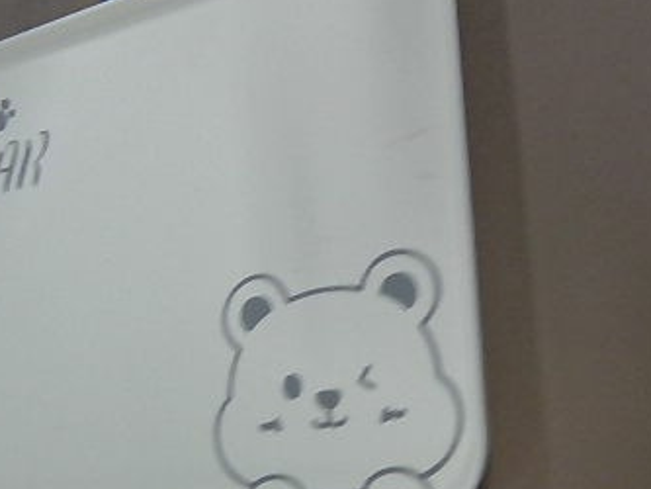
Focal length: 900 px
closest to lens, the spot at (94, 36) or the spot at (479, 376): spot at (479, 376)
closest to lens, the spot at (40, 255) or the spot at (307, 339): spot at (307, 339)
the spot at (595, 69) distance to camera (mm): 359
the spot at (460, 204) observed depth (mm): 371
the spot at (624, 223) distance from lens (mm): 342
